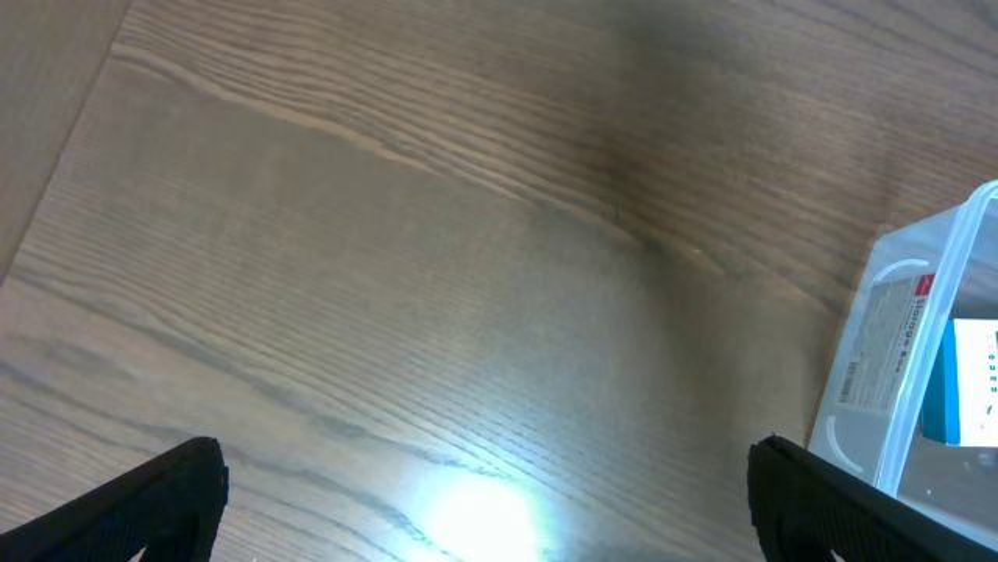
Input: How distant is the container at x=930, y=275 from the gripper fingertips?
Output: Around 31 cm, I'd say.
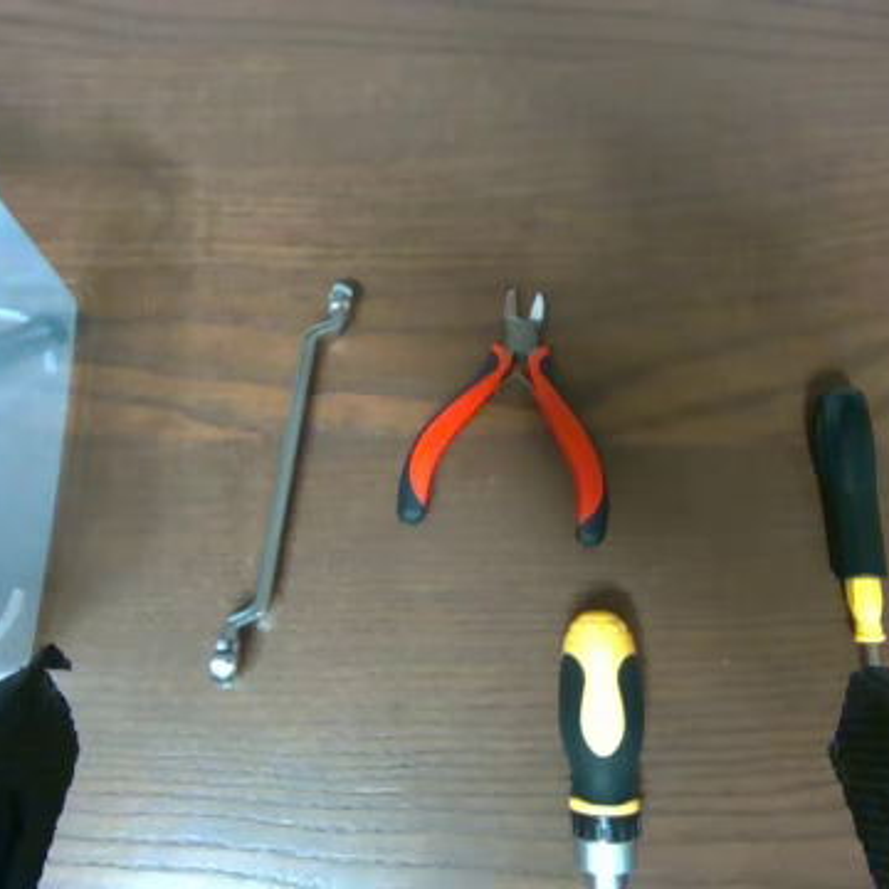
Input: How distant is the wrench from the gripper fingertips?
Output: Around 22 cm, I'd say.
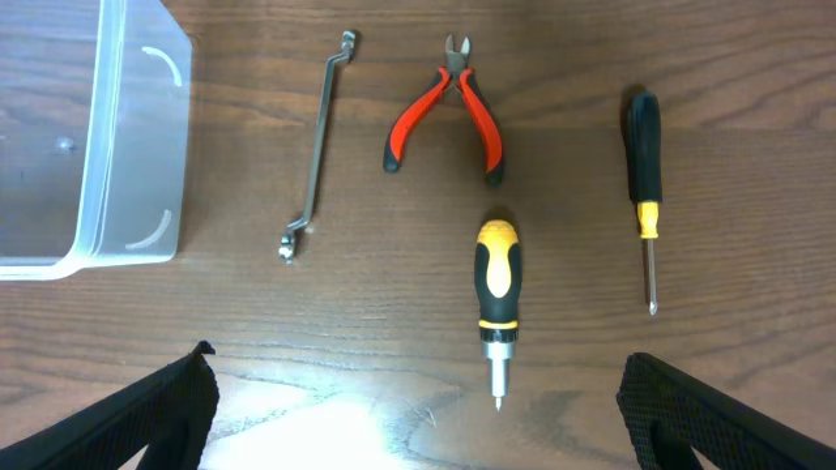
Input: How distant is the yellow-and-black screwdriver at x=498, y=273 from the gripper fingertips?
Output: Around 17 cm, I'd say.
